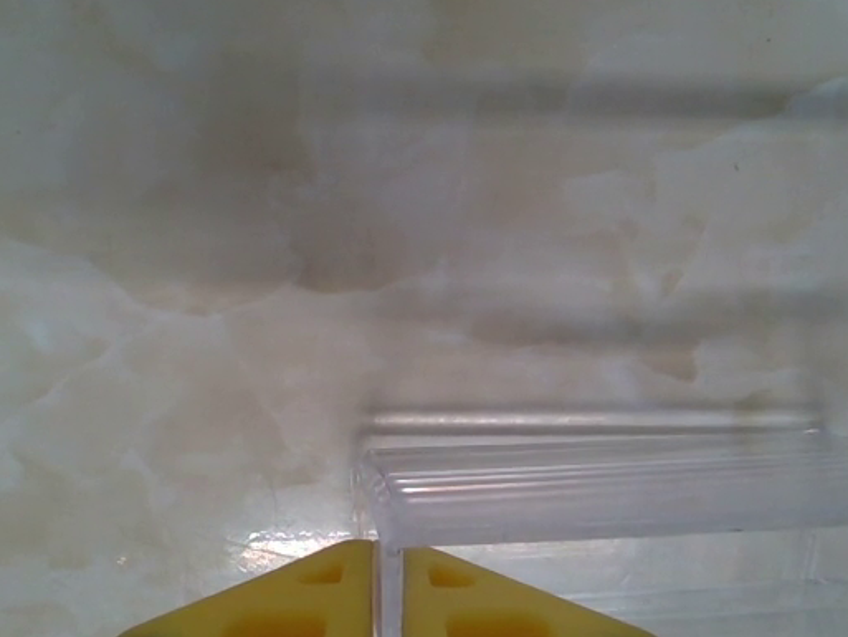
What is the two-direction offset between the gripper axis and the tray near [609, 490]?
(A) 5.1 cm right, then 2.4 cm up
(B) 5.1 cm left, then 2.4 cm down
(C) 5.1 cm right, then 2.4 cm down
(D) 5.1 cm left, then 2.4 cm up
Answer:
C
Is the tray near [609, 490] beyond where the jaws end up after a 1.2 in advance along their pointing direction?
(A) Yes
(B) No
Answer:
A
